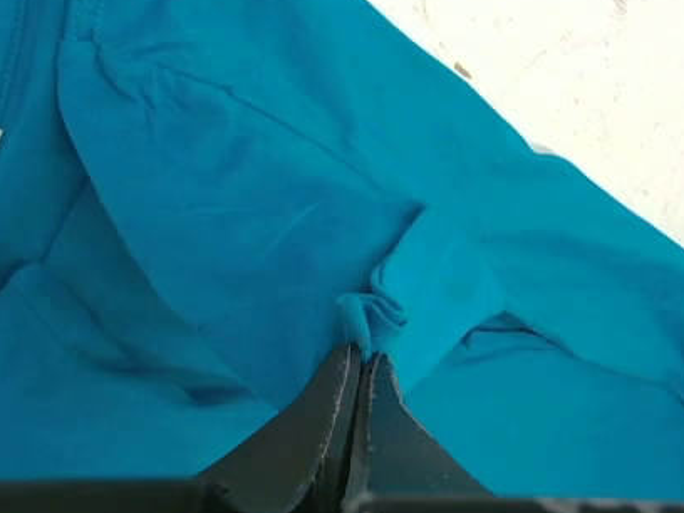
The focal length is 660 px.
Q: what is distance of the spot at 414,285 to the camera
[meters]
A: about 0.307 m
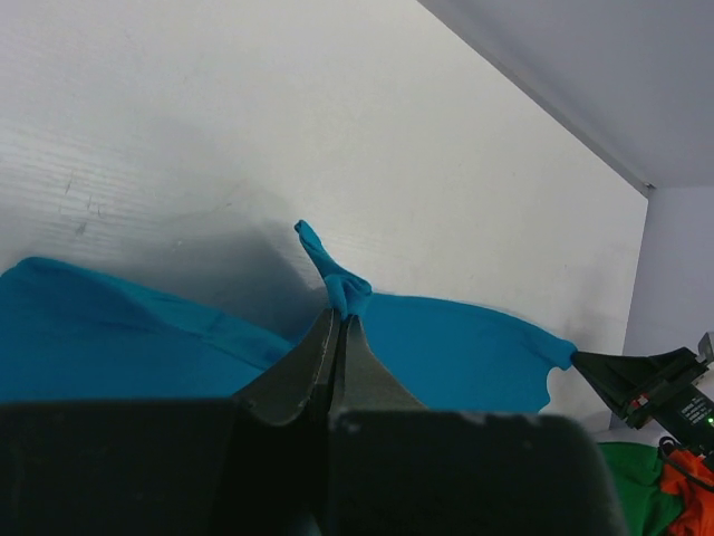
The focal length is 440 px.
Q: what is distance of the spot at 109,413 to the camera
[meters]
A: about 0.033 m
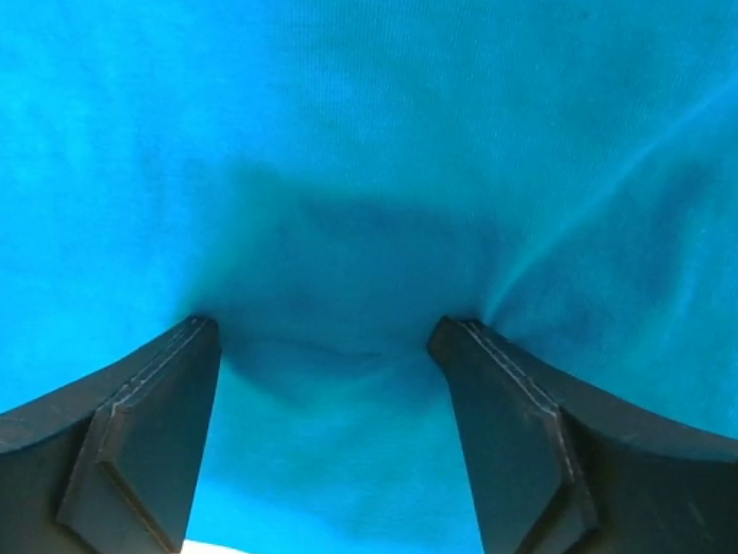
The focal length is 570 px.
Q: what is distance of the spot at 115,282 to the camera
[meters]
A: about 0.146 m
